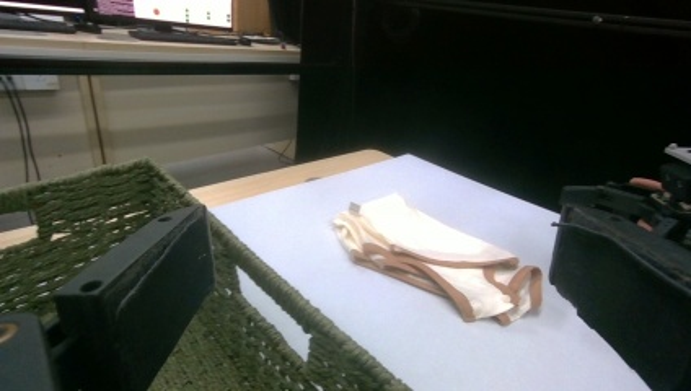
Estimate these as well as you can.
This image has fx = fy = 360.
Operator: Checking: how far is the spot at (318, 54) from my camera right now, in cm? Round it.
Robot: 144
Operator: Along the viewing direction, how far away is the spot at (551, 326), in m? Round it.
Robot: 0.37
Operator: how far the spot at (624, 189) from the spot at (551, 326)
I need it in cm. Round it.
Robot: 18
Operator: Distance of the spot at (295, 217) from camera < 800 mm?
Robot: yes
